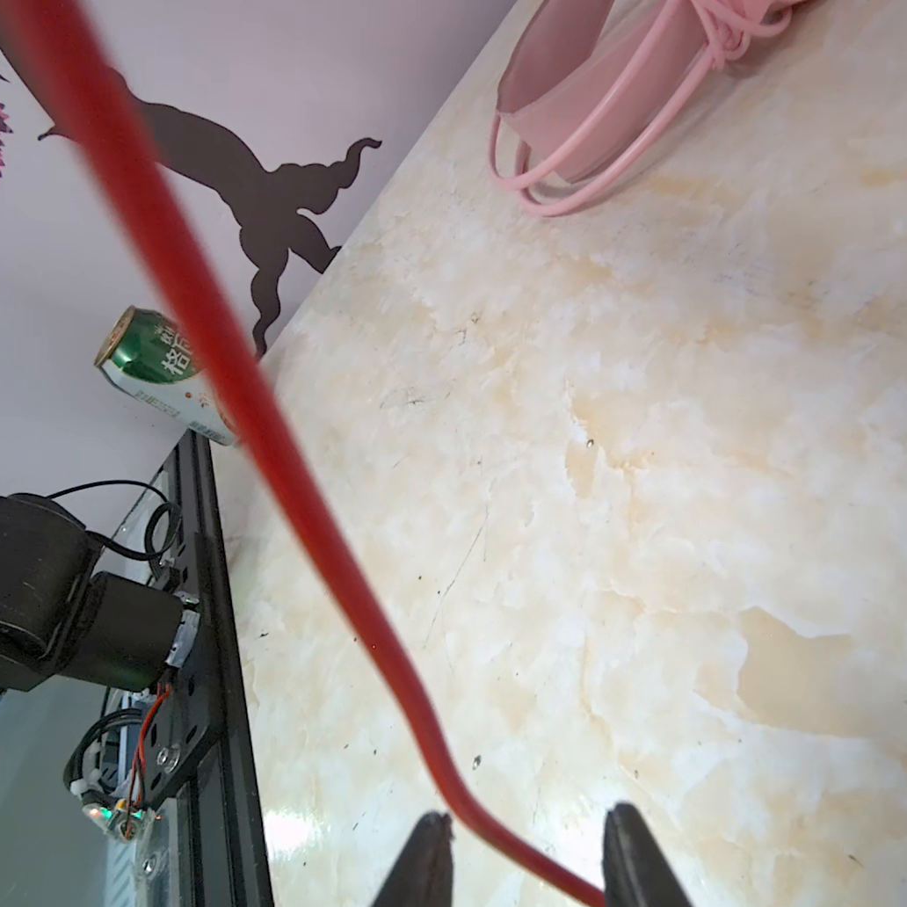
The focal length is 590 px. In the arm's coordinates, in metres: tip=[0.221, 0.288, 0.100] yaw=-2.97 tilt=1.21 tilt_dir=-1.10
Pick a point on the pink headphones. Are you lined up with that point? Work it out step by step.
Pink headphones: pixel (582, 119)
Spot straight below the gripper: (728, 884)
Error right in the image ≈ 0.012 m, after correcting for the viewing angle (in raw pixels, the point is left of the landing spot)
Error up in the image ≈ 0.295 m
Image right, in the arm's axes = (cos(yaw), sin(yaw)) = (cos(-2.97), sin(-2.97)) = (-0.985, -0.171)
Image up, in the arm's axes = (-sin(yaw), cos(yaw)) = (0.171, -0.985)
Move = error right × image right + error up × image up = 0.012 × (-0.985, -0.171) + 0.295 × (0.171, -0.985) = (0.039, -0.293) m
New position = tip + move = (0.221, 0.288) + (0.039, -0.293) = (0.260, -0.005) m
Length of the move = √(0.039² + (-0.293)²) = 0.296 m
Lined up (within 0.02 m)? 0.296 ≥ 0.02, so no
